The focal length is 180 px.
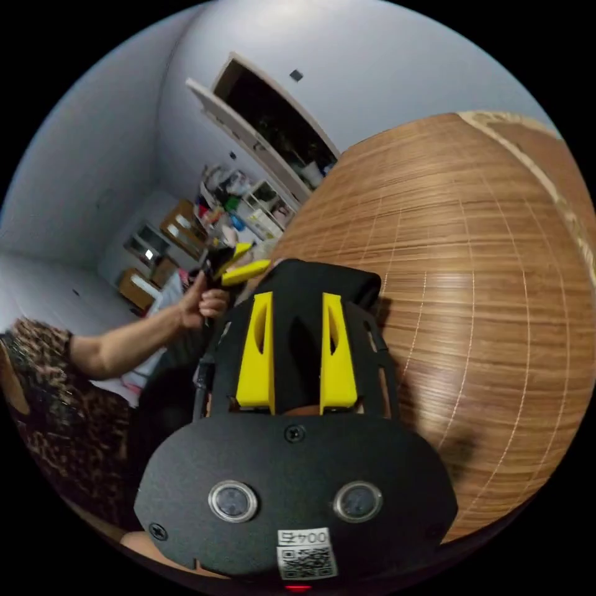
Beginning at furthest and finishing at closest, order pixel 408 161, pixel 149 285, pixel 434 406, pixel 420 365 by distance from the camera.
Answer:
pixel 149 285 → pixel 408 161 → pixel 420 365 → pixel 434 406

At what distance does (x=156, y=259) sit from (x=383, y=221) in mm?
5061

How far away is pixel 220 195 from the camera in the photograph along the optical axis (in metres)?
2.258

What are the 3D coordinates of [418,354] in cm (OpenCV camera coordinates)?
(13.1, 5.6, 16.6)

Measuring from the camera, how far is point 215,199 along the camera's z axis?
233.9cm

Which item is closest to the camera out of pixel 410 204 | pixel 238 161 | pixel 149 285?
pixel 410 204

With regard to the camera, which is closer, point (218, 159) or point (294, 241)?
point (294, 241)

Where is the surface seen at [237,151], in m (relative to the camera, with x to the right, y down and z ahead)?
(-0.938, -2.236, 1.888)

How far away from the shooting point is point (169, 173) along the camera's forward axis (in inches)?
113.20

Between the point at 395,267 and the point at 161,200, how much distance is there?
6250 millimetres

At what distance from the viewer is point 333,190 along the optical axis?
0.607 m

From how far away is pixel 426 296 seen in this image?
0.191m

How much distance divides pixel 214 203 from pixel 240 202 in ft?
1.692

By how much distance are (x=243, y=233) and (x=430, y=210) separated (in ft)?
8.953

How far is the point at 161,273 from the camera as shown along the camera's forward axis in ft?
11.259

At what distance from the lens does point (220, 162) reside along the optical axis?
2.169 m

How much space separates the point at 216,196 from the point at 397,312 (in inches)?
121.03

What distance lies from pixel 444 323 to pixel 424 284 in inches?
2.45

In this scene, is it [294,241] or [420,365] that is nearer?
[420,365]

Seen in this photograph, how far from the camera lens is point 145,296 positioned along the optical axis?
317.4cm

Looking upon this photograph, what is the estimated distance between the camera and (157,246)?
148.60 inches

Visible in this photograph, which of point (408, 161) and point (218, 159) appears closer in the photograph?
point (408, 161)

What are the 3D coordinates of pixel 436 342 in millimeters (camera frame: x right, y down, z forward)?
(150, 43, 157)
